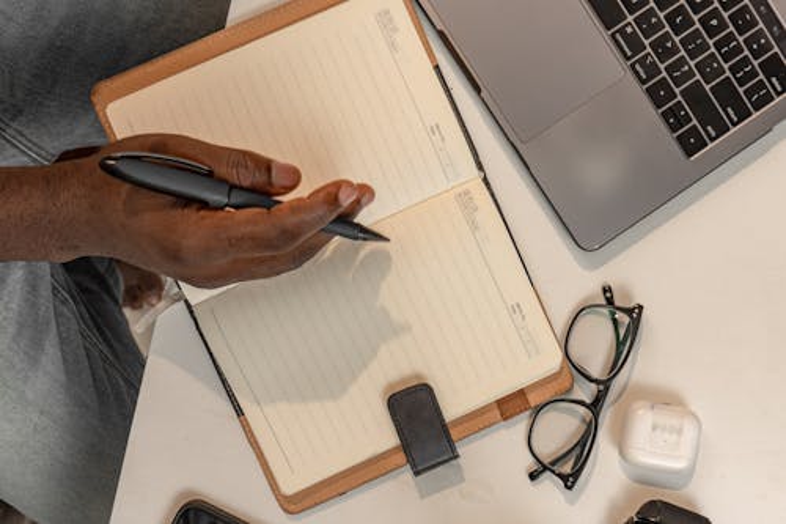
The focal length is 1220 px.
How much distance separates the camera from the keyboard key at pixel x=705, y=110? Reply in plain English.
The keyboard key at pixel x=705, y=110 is at a depth of 28.8 inches.
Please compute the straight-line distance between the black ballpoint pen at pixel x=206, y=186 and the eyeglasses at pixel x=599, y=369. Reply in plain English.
The real-world distance between the black ballpoint pen at pixel x=206, y=186 and the eyeglasses at pixel x=599, y=369 is approximately 10.7 inches.
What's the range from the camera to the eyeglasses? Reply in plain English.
Measured from the camera, the eyeglasses are 29.9 inches away.
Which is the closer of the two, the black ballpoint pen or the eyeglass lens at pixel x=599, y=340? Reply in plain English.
In the depth comparison of the black ballpoint pen and the eyeglass lens at pixel x=599, y=340, the closer one is the black ballpoint pen.
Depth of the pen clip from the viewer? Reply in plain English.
The image puts the pen clip at a depth of 26.2 inches.
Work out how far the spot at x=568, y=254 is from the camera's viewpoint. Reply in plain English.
Relative to the camera, the spot at x=568, y=254 sits at a depth of 29.9 inches.
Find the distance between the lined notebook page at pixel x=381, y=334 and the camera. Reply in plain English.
The image puts the lined notebook page at pixel x=381, y=334 at a depth of 28.9 inches.
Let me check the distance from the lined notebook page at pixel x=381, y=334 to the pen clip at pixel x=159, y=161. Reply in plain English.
The lined notebook page at pixel x=381, y=334 and the pen clip at pixel x=159, y=161 sit about 6.7 inches from each other.
